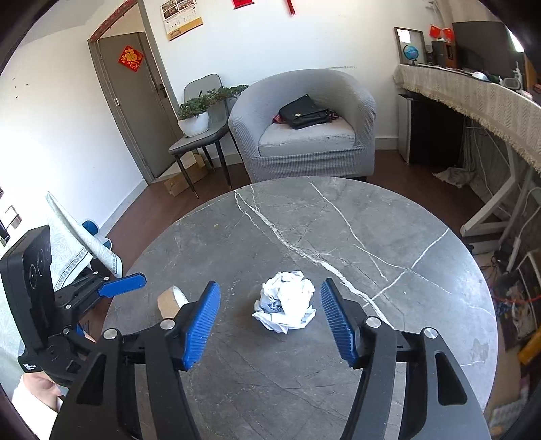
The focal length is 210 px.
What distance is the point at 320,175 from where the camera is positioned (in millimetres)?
1018

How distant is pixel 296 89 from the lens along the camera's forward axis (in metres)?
1.135

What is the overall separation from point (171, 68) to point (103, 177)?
1.232m

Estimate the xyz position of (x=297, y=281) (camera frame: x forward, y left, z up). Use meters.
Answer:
(0.168, -0.023, -0.044)

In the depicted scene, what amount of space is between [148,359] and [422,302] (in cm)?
20.7

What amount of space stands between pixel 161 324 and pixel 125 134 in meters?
2.493

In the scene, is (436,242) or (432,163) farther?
(432,163)

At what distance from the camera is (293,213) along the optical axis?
0.281m

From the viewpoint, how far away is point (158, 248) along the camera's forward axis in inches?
11.79

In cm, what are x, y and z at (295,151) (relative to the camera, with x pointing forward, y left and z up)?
(94.3, -12.2, 36.9)

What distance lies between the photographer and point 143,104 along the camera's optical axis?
5.978ft

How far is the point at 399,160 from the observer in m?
1.236

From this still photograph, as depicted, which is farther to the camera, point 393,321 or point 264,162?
point 264,162

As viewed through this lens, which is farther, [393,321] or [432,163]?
[432,163]

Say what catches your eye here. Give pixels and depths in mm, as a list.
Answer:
- crumpled white paper ball (286, 306): 153 mm
- potted plant (198, 115): 1149 mm
- grey armchair (304, 129): 981 mm
- black bag (304, 112): 1034 mm

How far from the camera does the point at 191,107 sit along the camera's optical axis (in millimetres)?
1042

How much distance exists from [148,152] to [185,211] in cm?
129.7

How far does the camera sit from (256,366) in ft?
0.488
